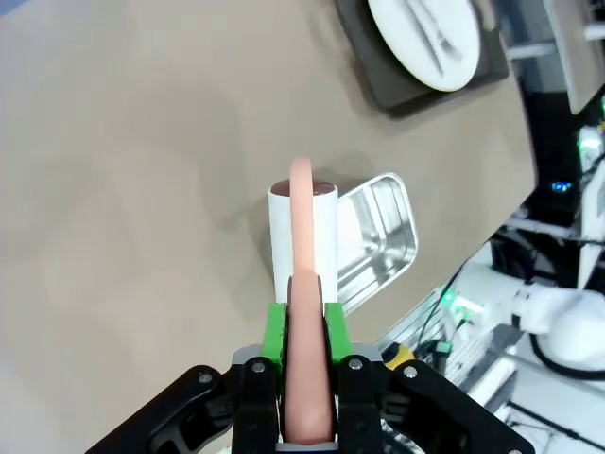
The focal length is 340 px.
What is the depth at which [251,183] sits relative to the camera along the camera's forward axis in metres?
0.366

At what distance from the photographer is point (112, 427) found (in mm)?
320

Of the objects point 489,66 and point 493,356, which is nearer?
point 489,66

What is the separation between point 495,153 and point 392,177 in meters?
0.343

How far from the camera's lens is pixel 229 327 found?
0.378m

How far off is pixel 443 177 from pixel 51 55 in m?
0.552

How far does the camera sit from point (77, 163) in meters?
0.278

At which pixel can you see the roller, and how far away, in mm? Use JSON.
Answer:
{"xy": [302, 227], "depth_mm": 177}

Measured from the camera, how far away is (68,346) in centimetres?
29.1

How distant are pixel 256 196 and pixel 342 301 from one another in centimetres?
16.0

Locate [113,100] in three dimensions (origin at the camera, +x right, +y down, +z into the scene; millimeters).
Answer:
(-183, -128, 285)

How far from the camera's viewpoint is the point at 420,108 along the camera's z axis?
448 mm

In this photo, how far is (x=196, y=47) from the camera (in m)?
0.313

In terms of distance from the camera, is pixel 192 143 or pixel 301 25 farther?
pixel 301 25

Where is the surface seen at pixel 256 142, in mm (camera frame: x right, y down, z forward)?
(-49, -97, 362)

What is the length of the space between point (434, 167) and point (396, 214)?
13.5 cm

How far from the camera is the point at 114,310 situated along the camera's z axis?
1.029 ft

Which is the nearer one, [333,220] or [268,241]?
[333,220]
